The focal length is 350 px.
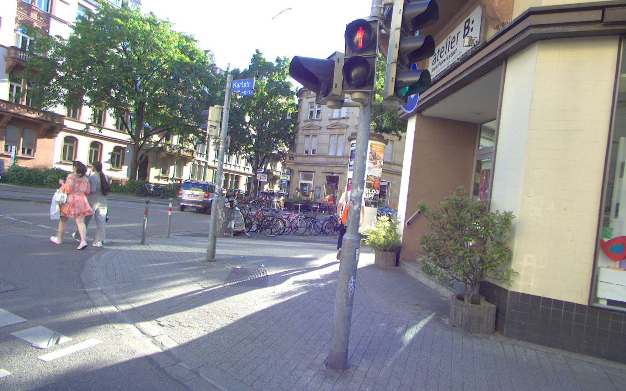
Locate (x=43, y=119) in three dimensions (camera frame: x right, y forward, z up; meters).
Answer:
(-22.22, 29.43, 5.99)

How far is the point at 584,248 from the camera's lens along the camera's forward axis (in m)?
3.63

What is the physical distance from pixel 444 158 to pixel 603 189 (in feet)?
12.5

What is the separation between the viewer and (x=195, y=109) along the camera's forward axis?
25900mm

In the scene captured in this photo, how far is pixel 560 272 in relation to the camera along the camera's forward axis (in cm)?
371

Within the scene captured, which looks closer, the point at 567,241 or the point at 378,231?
the point at 567,241

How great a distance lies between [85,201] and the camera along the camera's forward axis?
7.09 metres

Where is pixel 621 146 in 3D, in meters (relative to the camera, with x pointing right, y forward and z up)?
(3.72, 4.18, 0.56)

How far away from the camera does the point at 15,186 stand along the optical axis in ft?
74.3

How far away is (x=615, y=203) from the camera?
13.8 ft

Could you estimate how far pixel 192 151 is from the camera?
45.3 m

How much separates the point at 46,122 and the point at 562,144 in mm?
36193

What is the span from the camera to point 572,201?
12.1 ft

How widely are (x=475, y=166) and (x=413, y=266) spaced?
2.46 m

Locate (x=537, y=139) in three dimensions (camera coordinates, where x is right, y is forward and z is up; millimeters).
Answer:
(2482, 3843, 598)

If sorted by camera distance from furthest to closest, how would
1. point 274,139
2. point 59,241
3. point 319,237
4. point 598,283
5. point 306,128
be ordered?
point 274,139 > point 306,128 > point 319,237 > point 59,241 > point 598,283

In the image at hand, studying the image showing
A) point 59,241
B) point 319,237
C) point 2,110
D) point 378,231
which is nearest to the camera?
point 59,241

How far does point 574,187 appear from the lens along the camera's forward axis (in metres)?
3.71

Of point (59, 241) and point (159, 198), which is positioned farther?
point (159, 198)

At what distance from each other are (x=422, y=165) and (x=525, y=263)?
3718 millimetres

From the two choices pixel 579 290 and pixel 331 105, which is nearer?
pixel 331 105

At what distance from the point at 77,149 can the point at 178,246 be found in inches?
1235

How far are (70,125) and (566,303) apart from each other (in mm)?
38562
